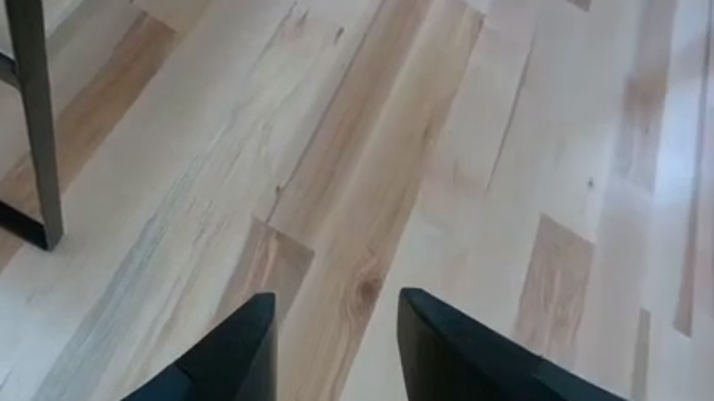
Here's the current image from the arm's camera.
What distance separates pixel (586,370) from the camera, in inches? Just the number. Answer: 14.6
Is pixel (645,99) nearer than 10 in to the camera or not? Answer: no
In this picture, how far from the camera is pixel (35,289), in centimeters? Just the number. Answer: 24.7
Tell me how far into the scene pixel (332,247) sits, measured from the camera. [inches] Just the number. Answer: 12.9
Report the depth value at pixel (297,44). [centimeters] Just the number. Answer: 38.1
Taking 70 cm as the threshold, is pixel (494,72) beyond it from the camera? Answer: no
